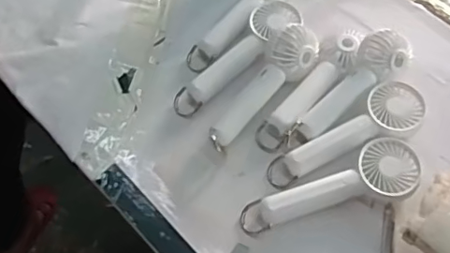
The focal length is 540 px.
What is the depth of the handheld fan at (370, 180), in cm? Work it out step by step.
Edge pixels: (242, 212), (420, 170)
Real span ≈ 16.3 cm
Span in pixels = sqrt((420 - 242)^2 + (212 - 170)^2) = 183 px
Depth = focal length * real span / span in pixels = 540 * 16.3 / 183 = 48.1 cm
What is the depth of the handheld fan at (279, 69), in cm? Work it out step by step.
Edge pixels: (209, 136), (313, 33)
Real span ≈ 14.4 cm
Span in pixels = sqrt((313 - 209)^2 + (136 - 33)^2) = 146 px
Depth = focal length * real span / span in pixels = 540 * 14.4 / 146 = 53.3 cm
